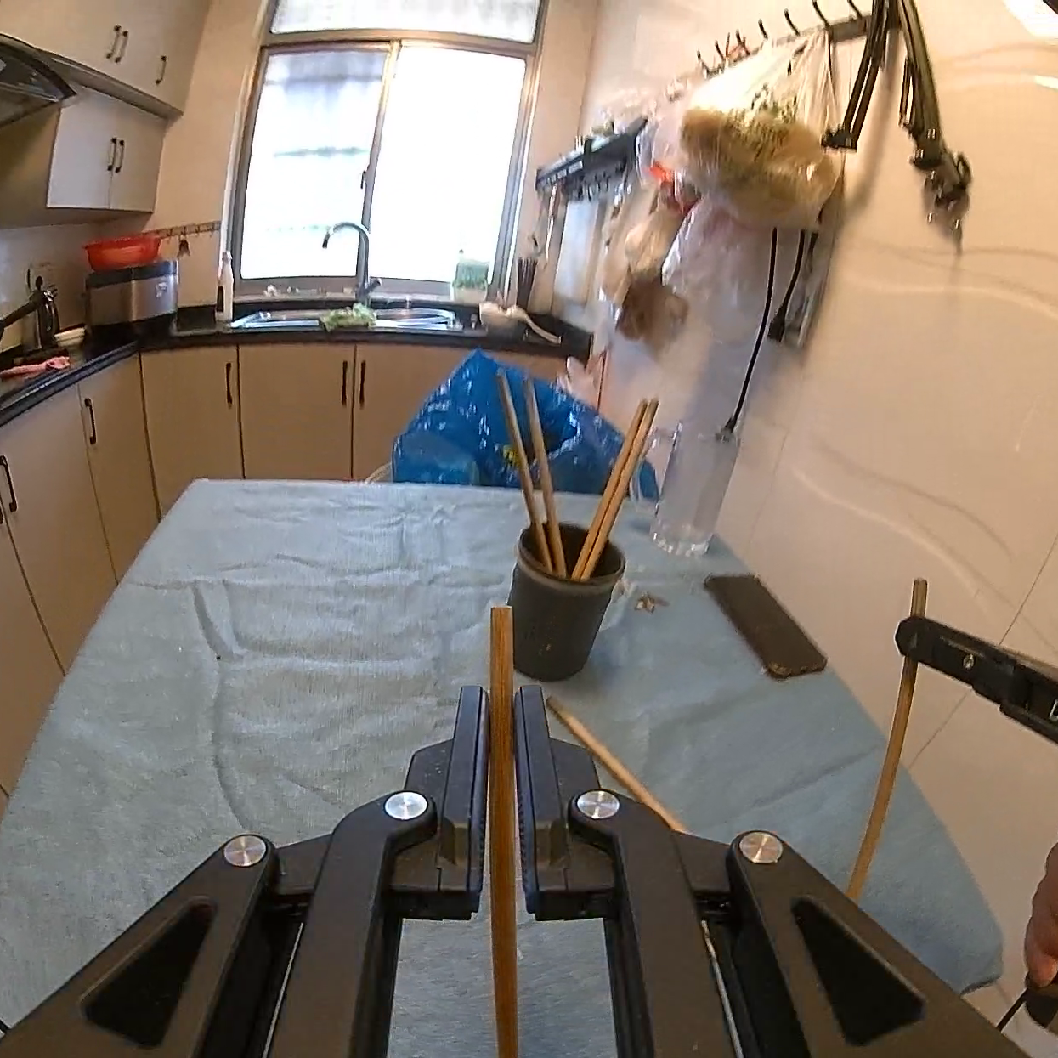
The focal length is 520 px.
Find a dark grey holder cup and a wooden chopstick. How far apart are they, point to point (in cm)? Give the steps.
Dark grey holder cup: pixel (558, 615), depth: about 37.3 cm
Wooden chopstick: pixel (521, 466), depth: about 39.3 cm
Offset in the image plane: about 11.5 cm
Depth offset = 39.3 - 37.3 = 2.0 cm
Distance = sqrt(offset in the image plane^2 + depth offset^2) = sqrt(11.5^2 + 2.0^2) = 11.7 cm
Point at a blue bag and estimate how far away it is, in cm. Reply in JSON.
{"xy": [455, 438], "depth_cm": 89.2}
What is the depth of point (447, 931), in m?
0.226
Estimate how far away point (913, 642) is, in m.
0.167
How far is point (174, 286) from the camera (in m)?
1.269
